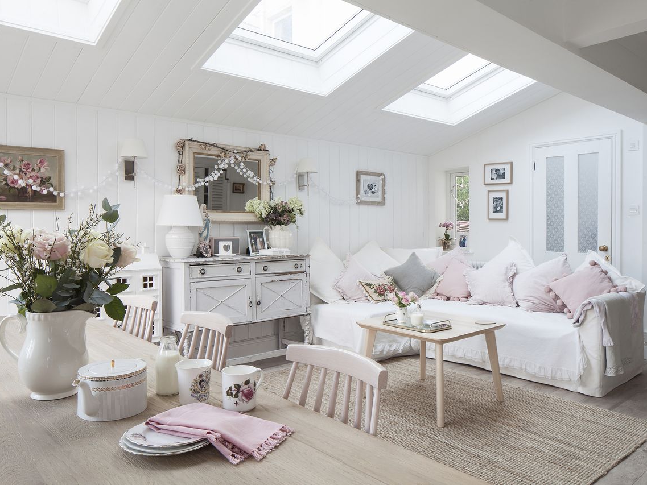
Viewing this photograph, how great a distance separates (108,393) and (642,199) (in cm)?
492

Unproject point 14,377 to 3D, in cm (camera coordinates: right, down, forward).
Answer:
(-90, 39, 142)

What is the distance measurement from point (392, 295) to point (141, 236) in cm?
234

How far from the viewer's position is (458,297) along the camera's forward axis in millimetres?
4690

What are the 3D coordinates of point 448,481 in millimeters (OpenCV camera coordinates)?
(215, 411, 835)

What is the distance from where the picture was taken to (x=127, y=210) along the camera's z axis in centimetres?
375

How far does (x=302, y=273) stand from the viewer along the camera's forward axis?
4313 millimetres

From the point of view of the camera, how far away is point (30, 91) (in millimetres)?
3254

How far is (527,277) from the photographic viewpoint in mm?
4305

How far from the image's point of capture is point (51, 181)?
3.38 metres

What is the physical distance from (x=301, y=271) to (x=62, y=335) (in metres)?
3.11

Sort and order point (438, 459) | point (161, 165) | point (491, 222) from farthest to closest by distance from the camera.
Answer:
point (491, 222), point (161, 165), point (438, 459)

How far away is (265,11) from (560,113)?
329 cm

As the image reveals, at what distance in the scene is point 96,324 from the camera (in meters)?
2.16

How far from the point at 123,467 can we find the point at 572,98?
539cm

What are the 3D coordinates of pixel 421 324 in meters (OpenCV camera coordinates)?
(0.66, 0.55, 3.26)

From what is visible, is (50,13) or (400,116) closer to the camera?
(50,13)

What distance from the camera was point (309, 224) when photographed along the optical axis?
4922 millimetres

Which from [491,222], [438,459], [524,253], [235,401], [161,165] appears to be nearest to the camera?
[235,401]

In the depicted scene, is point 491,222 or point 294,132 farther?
point 491,222

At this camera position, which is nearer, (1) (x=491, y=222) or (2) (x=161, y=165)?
(2) (x=161, y=165)

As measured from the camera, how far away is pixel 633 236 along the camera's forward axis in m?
4.64

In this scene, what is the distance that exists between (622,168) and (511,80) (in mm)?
1375
